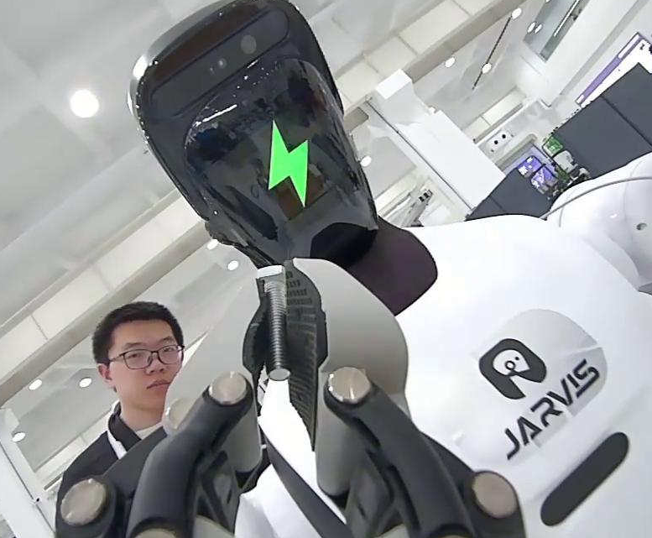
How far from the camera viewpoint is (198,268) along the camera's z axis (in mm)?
5693

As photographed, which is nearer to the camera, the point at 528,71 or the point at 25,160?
the point at 25,160

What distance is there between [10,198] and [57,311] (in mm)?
1543

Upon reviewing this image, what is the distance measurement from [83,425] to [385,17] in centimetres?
703.1

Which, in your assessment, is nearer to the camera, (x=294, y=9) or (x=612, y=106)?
(x=294, y=9)

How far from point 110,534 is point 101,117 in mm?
4601

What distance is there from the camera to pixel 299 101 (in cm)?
30.0

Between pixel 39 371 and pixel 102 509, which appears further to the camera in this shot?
pixel 39 371

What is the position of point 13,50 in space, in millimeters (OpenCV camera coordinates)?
(-2387, -1662, 2937)

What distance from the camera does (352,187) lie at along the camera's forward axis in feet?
1.088

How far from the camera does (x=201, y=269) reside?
5.750 m

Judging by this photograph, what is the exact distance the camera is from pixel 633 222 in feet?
1.089

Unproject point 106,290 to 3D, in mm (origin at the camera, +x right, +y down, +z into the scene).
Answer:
(-2712, 275, 4773)

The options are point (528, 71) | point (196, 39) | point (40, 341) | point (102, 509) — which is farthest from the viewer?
point (528, 71)

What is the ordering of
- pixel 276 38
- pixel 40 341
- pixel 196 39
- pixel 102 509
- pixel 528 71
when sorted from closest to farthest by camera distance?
1. pixel 102 509
2. pixel 196 39
3. pixel 276 38
4. pixel 40 341
5. pixel 528 71

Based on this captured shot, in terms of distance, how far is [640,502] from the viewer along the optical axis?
0.222 metres

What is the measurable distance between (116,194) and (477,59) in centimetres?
565.3

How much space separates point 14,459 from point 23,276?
229.2 centimetres

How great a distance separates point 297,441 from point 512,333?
0.549ft

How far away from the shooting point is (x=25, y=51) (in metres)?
3.001

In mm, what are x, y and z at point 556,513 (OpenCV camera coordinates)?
(130, 138, 218)

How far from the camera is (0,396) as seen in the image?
4.791 metres

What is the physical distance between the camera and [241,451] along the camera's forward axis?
0.084 m
